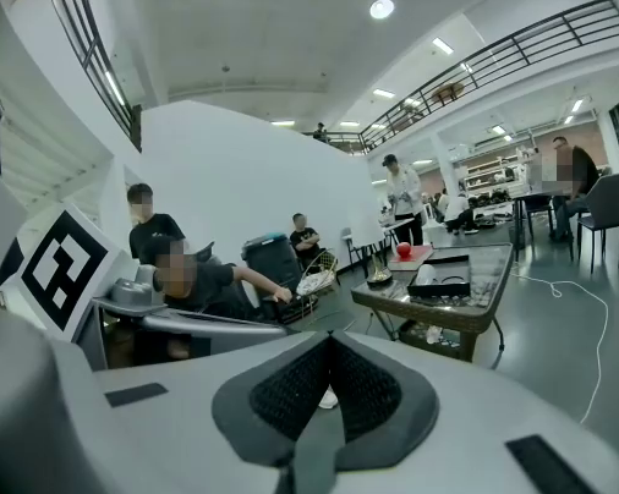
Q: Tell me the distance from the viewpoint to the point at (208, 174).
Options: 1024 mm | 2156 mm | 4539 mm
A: 2156 mm
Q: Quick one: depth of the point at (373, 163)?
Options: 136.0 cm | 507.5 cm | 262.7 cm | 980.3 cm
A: 507.5 cm
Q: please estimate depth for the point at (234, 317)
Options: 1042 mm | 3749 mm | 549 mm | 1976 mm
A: 1042 mm
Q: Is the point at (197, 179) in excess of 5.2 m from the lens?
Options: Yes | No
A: No
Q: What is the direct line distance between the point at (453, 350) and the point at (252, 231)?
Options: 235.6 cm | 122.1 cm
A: 235.6 cm
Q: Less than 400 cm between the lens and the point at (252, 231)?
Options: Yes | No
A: Yes
